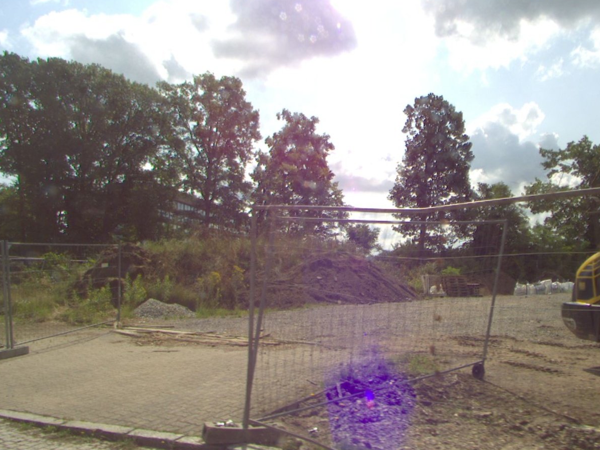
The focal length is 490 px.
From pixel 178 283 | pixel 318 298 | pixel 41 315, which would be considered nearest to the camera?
pixel 41 315

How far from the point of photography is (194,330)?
1097cm

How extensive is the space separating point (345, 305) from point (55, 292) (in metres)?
9.81

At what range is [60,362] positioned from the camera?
319 inches

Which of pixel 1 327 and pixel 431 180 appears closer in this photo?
pixel 1 327

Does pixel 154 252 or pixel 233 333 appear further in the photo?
pixel 154 252

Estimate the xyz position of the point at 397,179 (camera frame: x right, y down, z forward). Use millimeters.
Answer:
(12109, -5436, 60280)

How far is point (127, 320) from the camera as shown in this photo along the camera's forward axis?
44.3 ft

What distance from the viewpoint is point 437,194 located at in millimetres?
60217

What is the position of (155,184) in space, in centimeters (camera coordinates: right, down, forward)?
(-1927, -508, 6957)

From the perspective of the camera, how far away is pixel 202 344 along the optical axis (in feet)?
30.9

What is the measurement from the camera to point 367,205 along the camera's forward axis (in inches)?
137

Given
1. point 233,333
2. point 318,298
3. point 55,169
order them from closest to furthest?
point 233,333 → point 318,298 → point 55,169

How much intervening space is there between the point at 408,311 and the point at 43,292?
39.9 ft

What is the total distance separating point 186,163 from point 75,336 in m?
58.2

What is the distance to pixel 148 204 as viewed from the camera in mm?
64767

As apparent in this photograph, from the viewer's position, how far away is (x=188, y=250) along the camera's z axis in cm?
1997

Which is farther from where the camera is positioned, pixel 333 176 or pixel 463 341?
pixel 333 176

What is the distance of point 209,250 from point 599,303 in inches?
627

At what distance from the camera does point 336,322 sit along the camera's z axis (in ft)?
40.4

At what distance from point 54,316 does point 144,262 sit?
486cm

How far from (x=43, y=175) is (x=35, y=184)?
11962 millimetres

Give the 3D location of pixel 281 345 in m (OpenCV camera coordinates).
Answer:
(-0.33, 2.13, 8.99)
